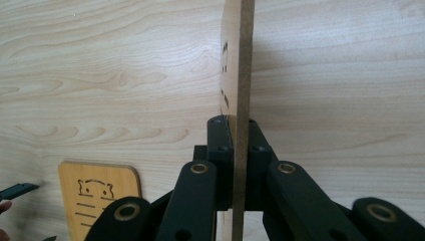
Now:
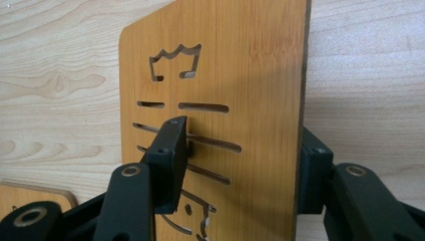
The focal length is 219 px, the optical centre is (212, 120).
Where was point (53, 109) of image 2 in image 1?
[116, 100]
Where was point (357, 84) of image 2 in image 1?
[362, 82]
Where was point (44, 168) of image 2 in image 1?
[107, 148]
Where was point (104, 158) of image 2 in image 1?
[164, 138]
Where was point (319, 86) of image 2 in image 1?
[336, 83]
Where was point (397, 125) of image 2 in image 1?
[387, 108]
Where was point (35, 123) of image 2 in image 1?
[98, 111]
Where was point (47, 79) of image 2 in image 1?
[111, 76]
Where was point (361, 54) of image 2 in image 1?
[365, 62]
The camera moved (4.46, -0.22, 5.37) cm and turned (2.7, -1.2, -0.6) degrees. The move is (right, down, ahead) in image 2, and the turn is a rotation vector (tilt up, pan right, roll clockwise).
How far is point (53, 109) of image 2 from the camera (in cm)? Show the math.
Same point in image 1: (116, 100)
Lens distortion: small
Without the rotation = (116, 100) rotated by (-2.7, 1.2, 0.6) degrees = (122, 110)
Parallax in x = 122 - 53 = 69 px
Pixels from centre = 122 - 212 = -90 px
Depth = (focal length × move right - pixels from centre × move ahead) / parallax = (219 × 4.46 - (-90) × 5.37) / 69 = (976.74 - (-483.3)) / 69 = 1460.04 / 69 = 21.2 cm
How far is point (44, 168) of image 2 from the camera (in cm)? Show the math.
Same point in image 1: (107, 148)
Lens distortion: small
Without the rotation = (107, 148) rotated by (-2.7, 1.2, 0.6) degrees = (112, 157)
Parallax in x = 112 - 44 = 68 px
Pixels from centre = 112 - 212 = -100 px
Depth = (focal length × move right - pixels from centre × move ahead) / parallax = (219 × 4.46 - (-100) × 5.37) / 68 = (976.74 - (-537)) / 68 = 1513.74 / 68 = 22.3 cm
